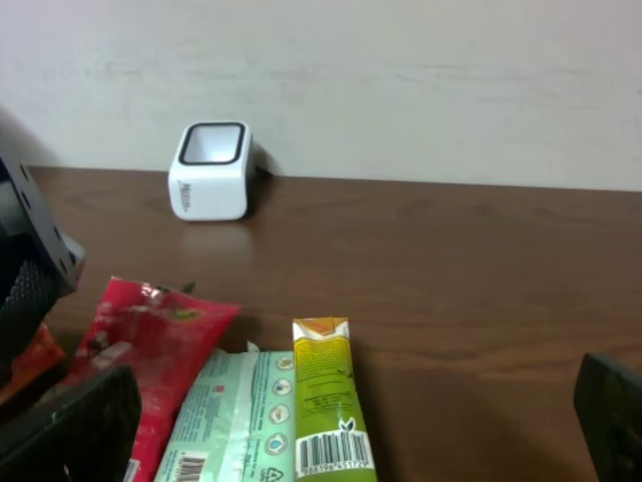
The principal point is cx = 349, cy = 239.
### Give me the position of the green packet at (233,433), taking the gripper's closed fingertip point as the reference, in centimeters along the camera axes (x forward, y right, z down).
[15.4, -6.7, 7.7]

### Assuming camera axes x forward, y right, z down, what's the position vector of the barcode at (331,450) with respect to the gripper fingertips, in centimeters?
[10.6, -0.8, 6.3]

